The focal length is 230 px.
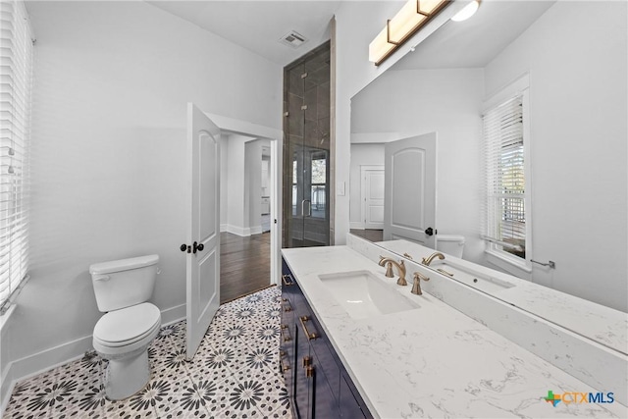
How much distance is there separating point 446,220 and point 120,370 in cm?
205

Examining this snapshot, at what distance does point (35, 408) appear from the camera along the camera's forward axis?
1354 millimetres

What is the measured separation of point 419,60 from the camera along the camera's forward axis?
3.60 ft

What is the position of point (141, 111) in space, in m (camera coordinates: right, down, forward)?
(-1.48, -0.85, 2.00)

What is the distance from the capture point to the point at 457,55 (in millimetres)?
866

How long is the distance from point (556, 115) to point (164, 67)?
2.71m

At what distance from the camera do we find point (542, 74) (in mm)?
595

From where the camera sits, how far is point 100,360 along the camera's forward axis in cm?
174

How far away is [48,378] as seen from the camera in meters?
1.58

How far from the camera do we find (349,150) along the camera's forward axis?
5.83 ft

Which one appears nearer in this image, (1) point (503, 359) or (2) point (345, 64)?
(1) point (503, 359)

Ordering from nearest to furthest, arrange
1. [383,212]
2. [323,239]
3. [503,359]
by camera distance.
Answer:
1. [503,359]
2. [383,212]
3. [323,239]

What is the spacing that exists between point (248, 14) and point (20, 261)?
2540 mm

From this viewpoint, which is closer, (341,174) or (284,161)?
(341,174)

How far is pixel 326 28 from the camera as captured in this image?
2.29 m

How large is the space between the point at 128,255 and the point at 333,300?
1.94 metres

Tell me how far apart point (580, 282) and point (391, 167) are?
32.5 inches

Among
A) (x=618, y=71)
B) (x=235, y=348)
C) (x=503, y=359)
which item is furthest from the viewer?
(x=235, y=348)

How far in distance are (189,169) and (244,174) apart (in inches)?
171

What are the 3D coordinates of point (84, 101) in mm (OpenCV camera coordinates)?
(-1740, -820, 1766)

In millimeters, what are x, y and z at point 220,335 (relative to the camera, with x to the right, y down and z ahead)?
(-829, 1111, 2057)

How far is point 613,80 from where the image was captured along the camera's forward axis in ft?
1.58

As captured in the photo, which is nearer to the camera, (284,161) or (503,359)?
(503,359)
